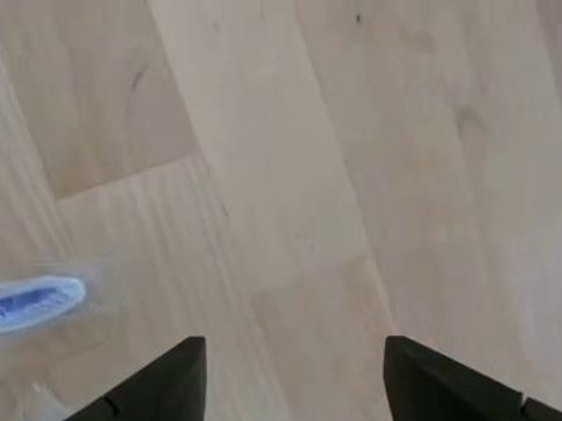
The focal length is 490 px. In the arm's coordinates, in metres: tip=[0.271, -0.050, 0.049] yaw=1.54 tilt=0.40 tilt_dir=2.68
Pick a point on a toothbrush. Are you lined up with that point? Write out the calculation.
Toothbrush: at (21, 304)
Spot straight below the gripper: (251, 329)
Offset right in the picture: about -0.071 m
Offset up in the picture: about 0.008 m
Picture right, in the arm's axes = (cos(yaw), sin(yaw)) = (cos(1.54), sin(1.54)) = (0.031, 1.000)
Picture up, in the arm's axes = (-sin(yaw), cos(yaw)) = (-1.000, 0.031)
Move = offset right * picture right + offset up * picture up = -0.071 * (0.031, 1.000) + 0.008 * (-1.000, 0.031) = (-0.010, -0.071) m
New position = tip + move = (0.271, -0.050) + (-0.010, -0.071) = (0.261, -0.121) m
Length of the move = sqrt((-0.010)^2 + (-0.071)^2) = 0.072 m
Lined up (within 0.02 m)? 0.072 >= 0.02, so no
